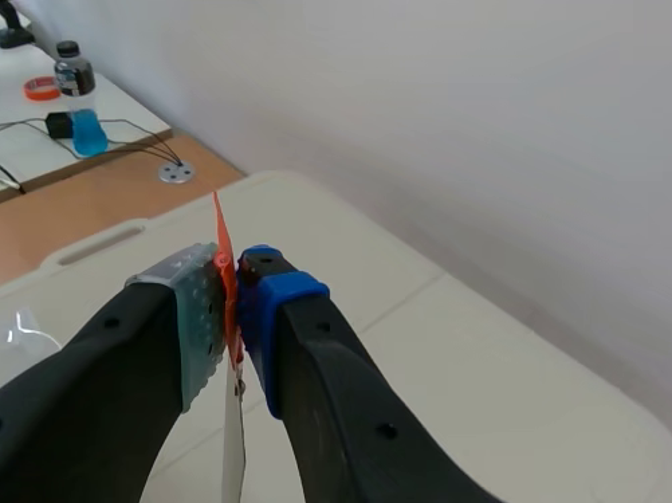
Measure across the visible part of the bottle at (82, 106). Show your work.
Physical size ~ 22.0 cm
Endpoints: (65, 42), (95, 153)
Size in the image = sqrt((95 - 65)**2 + (153 - 42)**2) = 115 px
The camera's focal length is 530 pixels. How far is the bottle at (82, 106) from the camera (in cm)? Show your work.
Depth = focal length * physical size / size in the image = 530 * 22.0 / 115 = 101.4 cm
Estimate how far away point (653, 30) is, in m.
0.451
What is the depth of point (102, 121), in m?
1.175
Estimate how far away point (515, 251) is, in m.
0.660
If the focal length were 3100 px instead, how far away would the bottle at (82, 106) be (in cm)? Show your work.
Depth = focal length * physical size / size in the image = 3100 * 22.0 / 115 = 593.0 cm
